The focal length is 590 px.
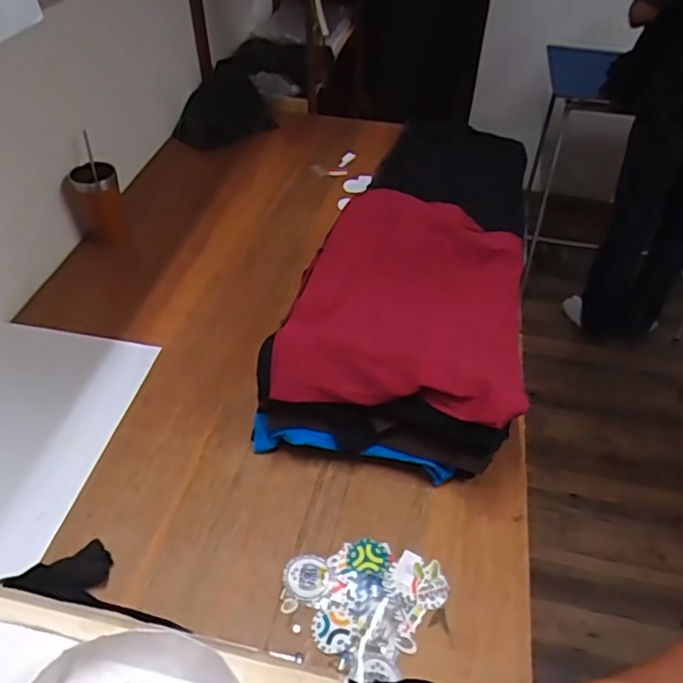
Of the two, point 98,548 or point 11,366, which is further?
point 11,366

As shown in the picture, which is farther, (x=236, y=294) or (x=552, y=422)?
(x=552, y=422)

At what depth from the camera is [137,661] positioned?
0.51m

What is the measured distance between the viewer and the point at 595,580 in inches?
61.51

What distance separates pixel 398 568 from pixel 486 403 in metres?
0.24

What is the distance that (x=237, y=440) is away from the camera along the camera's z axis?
34.87 inches

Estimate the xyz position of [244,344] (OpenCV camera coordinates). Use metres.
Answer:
(-0.171, 0.005, 1.043)

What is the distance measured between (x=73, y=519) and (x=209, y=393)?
0.27 meters

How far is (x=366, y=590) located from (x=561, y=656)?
0.96m

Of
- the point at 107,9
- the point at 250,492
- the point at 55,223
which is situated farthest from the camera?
the point at 107,9

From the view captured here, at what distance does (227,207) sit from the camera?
1.29m

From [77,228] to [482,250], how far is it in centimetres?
78.7

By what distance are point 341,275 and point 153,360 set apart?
356mm

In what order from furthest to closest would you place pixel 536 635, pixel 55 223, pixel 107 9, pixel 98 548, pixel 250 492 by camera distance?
pixel 536 635
pixel 107 9
pixel 55 223
pixel 250 492
pixel 98 548

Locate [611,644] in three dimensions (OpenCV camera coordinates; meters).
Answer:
(0.667, 0.749, 1.446)

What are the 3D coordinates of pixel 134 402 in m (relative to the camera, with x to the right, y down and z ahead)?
(-0.316, 0.094, 0.906)

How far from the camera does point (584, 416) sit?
6.449 feet

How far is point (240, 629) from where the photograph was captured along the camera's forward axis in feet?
2.30

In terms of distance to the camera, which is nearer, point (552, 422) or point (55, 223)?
point (55, 223)

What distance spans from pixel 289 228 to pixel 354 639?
880 mm

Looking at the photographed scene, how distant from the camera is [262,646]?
27.24 inches

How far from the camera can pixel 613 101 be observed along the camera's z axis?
1805mm

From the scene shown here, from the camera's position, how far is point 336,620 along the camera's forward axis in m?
0.71
